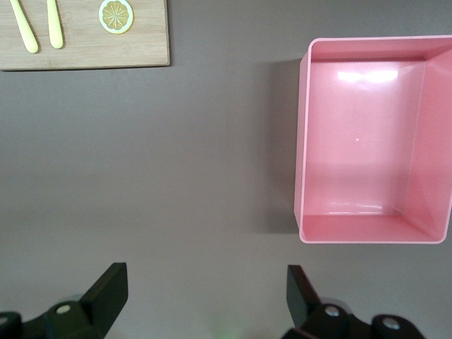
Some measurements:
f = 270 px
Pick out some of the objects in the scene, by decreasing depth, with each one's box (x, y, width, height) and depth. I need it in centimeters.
1. pink plastic bin: [295, 36, 157, 208], 52.3 cm
2. wooden cutting board: [0, 0, 170, 70], 49.0 cm
3. yellow-handled utensil: [47, 0, 17, 49], 48.3 cm
4. yellow-handled utensil: [11, 0, 28, 53], 48.3 cm
5. lemon slice: [99, 0, 34, 34], 47.7 cm

